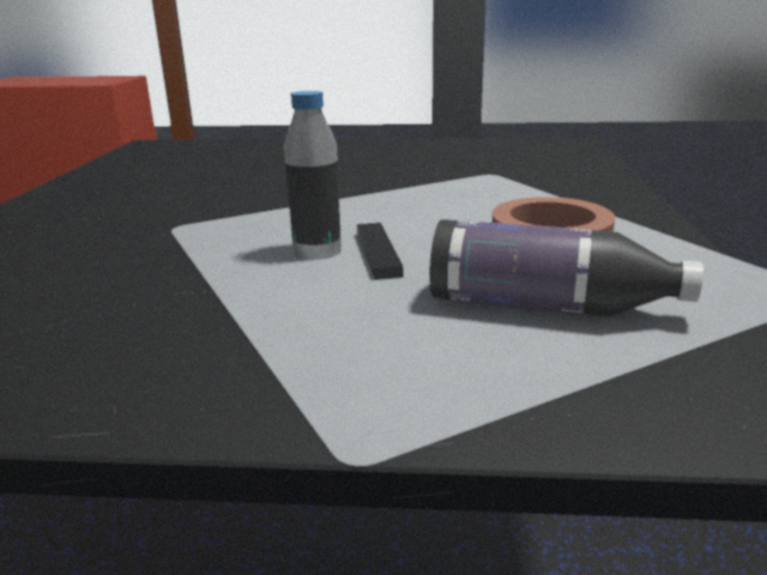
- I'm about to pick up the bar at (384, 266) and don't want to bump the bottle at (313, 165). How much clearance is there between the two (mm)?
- 21 mm
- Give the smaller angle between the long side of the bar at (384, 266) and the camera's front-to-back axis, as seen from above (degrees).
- 9°
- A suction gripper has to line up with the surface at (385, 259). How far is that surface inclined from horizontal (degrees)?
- 0°
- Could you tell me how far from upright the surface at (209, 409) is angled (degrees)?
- 90°
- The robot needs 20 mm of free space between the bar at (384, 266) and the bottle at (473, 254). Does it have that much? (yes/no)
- yes
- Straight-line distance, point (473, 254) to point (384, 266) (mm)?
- 108 mm
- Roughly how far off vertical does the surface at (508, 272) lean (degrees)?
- 12°
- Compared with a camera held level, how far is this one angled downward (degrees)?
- 24°
